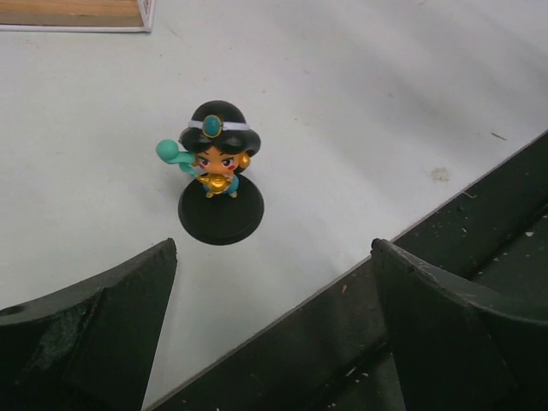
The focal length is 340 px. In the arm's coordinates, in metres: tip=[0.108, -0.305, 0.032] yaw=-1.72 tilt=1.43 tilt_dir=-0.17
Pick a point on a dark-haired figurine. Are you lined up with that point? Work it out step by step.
Dark-haired figurine: pixel (221, 145)
Going straight down, the gripper lands at: (267, 268)
Error right in the picture ≈ -0.024 m
Error up in the picture ≈ 0.035 m
Picture right, in the arm's axes = (cos(yaw), sin(yaw)) = (cos(-1.72), sin(-1.72)) = (-0.149, -0.989)
Picture up, in the arm's axes = (-sin(yaw), cos(yaw)) = (0.989, -0.149)
Move = error right × picture right + error up × picture up = -0.024 × (-0.149, -0.989) + 0.035 × (0.989, -0.149) = (0.038, 0.019) m
Target = tip + move = (0.108, -0.305) + (0.038, 0.019) = (0.146, -0.286) m
Length of the move = √(0.038² + 0.019²) = 0.042 m
Lined up (within 0.02 m)? 0.042 ≥ 0.02, so no
